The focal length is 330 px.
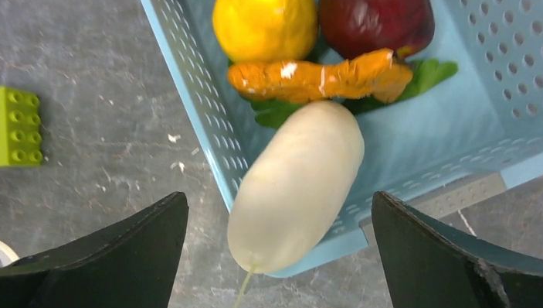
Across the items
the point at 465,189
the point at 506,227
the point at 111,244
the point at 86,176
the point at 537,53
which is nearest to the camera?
the point at 111,244

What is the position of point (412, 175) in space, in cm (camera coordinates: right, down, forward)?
(10.9, 1.6, 25.3)

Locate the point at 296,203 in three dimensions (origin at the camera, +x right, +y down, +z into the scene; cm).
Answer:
(1.2, 2.4, 16.0)

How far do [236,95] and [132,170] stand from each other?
0.110 m

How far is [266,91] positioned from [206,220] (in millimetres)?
125

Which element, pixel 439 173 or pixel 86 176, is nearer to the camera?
pixel 439 173

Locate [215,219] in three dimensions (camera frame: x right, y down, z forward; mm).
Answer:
(-46, 54, 277)

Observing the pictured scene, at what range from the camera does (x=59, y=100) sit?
30.1cm

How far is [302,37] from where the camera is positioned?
21.4 cm

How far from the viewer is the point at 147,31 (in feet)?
0.962

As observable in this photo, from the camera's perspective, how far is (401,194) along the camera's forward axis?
0.693ft

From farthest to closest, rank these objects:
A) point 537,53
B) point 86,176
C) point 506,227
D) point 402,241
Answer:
point 86,176 > point 506,227 > point 537,53 > point 402,241

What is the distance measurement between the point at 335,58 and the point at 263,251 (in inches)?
6.83

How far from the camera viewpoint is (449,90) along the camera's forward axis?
0.255 metres

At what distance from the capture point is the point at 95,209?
0.292m

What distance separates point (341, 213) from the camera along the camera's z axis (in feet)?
0.761

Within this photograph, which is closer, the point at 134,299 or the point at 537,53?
the point at 134,299

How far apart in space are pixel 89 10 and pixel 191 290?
26.0 cm

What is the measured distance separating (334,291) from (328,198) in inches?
4.99

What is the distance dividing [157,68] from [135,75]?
0.021 meters

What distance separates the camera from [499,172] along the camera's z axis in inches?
6.81

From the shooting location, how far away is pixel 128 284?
9.3cm

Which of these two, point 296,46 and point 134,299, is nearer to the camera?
point 134,299
